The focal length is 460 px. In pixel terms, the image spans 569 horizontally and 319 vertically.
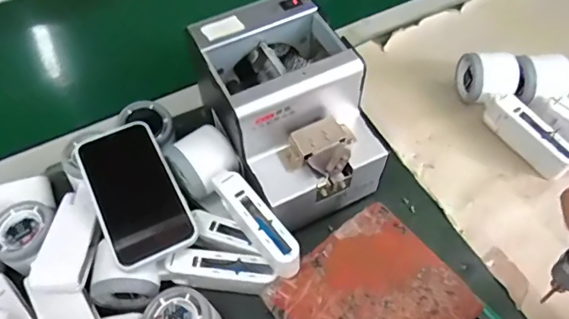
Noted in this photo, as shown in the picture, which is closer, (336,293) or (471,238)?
(336,293)

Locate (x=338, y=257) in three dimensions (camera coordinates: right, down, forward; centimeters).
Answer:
(4.8, 8.8, 41.8)

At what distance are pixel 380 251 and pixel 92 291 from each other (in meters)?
0.26

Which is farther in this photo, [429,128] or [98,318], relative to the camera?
[429,128]

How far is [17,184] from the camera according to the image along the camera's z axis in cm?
47.7

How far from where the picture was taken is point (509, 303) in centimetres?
43.4

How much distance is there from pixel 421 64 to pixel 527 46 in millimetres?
164

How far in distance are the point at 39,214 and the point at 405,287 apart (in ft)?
1.11

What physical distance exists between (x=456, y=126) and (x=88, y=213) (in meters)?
0.41

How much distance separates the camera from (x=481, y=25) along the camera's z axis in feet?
2.08

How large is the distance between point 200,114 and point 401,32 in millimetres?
288

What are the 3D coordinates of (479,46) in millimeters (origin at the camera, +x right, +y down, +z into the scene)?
(260, -150, 616)

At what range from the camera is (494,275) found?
0.45 m

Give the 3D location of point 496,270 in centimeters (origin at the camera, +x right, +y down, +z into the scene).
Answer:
(20.5, 10.7, 45.2)

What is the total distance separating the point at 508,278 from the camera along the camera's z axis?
44.8 centimetres

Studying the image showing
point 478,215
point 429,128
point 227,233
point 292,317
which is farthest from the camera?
point 429,128

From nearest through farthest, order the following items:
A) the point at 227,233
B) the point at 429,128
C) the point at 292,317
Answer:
1. the point at 292,317
2. the point at 227,233
3. the point at 429,128

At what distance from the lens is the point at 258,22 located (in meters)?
0.43

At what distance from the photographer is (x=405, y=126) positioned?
1.795ft

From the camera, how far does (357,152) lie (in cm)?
45.0

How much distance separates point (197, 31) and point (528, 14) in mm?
493

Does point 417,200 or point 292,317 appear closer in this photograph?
point 292,317

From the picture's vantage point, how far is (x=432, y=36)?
61.0 cm
